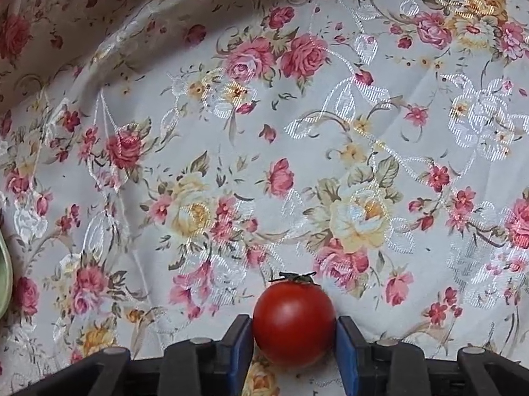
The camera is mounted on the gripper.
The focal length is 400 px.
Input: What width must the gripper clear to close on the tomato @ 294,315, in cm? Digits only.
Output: 3.0
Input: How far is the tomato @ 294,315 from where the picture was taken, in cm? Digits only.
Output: 13.0
